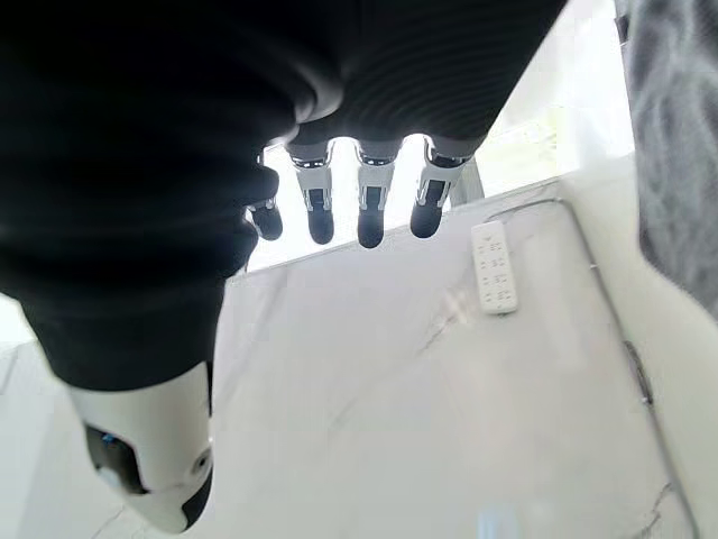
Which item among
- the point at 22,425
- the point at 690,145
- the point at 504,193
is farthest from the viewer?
the point at 22,425

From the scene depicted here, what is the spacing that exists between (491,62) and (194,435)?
9.5 centimetres

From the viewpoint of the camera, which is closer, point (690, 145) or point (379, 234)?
point (379, 234)

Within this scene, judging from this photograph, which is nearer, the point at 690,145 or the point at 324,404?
the point at 690,145

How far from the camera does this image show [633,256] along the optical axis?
0.52 metres

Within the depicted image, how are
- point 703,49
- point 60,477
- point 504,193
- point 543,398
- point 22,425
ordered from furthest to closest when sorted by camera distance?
point 22,425 → point 60,477 → point 504,193 → point 543,398 → point 703,49

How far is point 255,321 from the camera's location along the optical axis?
1.02 m

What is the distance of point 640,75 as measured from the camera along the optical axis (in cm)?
36.1

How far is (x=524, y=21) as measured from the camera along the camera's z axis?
6.6 centimetres

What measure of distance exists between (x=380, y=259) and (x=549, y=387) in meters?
0.46

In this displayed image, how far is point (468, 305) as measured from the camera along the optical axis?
0.76 metres

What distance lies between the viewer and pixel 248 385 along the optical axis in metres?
0.95

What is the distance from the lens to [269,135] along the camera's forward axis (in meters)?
0.06

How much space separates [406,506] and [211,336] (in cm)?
74.5

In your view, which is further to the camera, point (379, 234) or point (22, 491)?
point (22, 491)

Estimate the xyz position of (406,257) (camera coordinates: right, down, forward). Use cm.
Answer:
(16.0, -7.5, 87.8)

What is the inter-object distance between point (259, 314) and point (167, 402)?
986 millimetres

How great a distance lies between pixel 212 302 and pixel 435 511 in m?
0.74

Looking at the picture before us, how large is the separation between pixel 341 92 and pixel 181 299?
54 millimetres

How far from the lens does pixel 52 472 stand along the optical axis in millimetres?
1090

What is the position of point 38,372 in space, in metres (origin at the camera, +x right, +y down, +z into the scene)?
(-1.154, 0.319, 1.349)

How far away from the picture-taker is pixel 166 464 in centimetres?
6.7

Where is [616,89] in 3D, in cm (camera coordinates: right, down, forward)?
(34.0, -24.7, 43.7)
